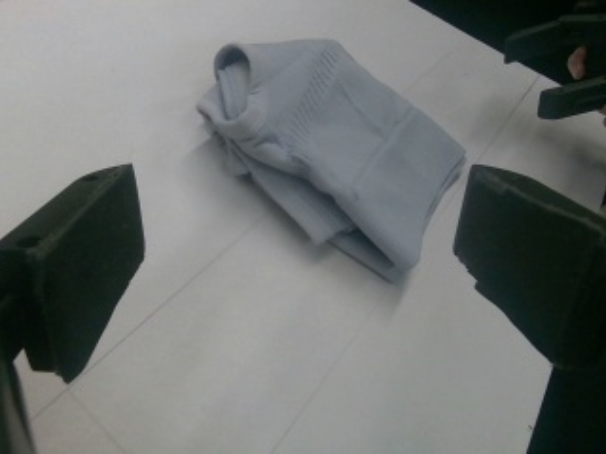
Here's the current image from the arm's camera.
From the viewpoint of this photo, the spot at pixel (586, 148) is 16.8 inches away.
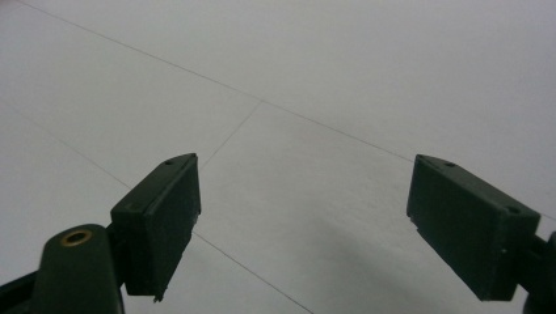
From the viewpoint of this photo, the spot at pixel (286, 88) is 7.7 inches away.
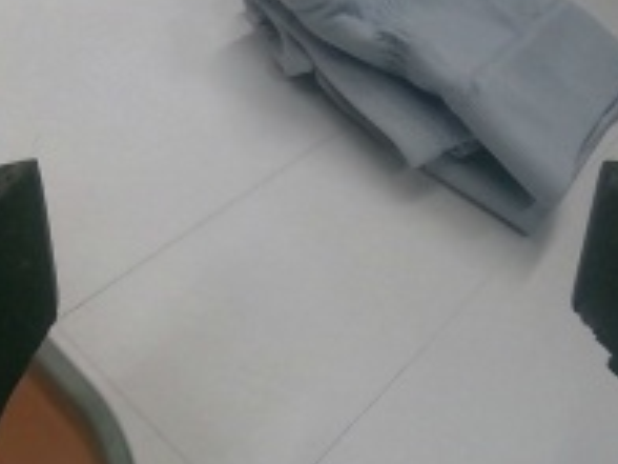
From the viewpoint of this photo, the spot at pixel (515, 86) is 12.1 inches away.
